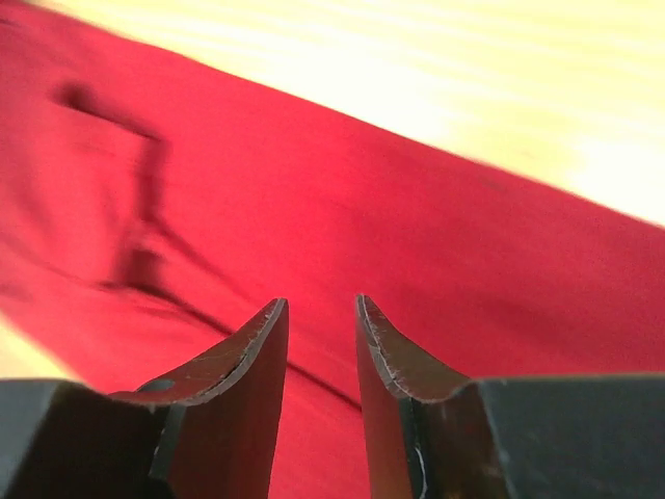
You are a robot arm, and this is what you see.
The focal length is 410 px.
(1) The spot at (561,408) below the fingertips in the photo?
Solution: Yes.
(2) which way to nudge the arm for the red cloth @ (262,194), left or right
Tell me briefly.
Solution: Left, as far as I can tell.
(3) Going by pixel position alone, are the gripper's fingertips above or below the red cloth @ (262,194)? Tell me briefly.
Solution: The gripper's fingertips appear below the red cloth @ (262,194) in the picture.
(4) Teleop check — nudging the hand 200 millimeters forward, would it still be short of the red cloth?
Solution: no
